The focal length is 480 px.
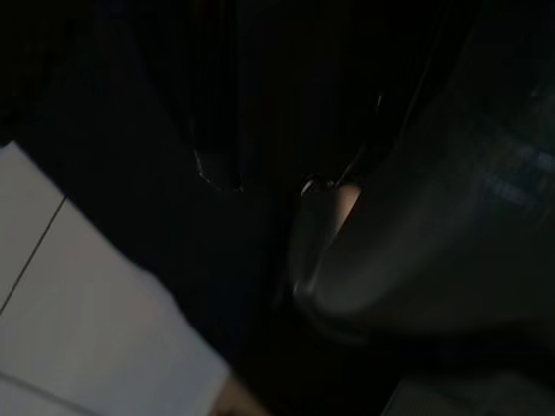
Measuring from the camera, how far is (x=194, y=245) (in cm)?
57.9

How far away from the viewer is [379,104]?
0.077 meters

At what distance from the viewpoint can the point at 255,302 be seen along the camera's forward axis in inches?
22.45

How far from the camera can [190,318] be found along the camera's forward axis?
563 mm

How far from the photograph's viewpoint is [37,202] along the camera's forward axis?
57.4 cm

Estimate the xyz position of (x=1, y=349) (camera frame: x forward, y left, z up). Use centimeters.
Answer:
(53.1, 32.8, -16.8)

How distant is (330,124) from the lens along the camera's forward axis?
78mm

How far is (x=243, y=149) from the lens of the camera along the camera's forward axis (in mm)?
79

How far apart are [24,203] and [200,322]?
0.265 metres

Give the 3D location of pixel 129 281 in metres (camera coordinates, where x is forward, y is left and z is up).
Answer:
(0.567, 0.181, -0.090)

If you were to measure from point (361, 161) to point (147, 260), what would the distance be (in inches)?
20.61

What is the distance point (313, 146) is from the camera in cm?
8.0

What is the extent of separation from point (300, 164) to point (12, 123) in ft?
2.049

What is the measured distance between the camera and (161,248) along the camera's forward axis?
575 millimetres

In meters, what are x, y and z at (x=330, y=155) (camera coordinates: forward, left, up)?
(0.082, -0.009, 0.009)
